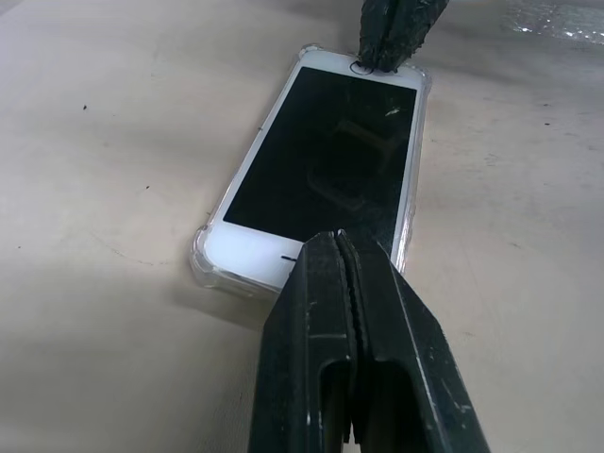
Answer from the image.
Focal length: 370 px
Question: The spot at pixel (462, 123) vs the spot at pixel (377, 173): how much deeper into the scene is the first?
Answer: 27 mm

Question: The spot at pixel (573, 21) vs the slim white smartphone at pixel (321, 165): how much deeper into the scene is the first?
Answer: 71 mm

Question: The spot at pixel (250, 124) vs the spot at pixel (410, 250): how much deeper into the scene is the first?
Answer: 30 mm

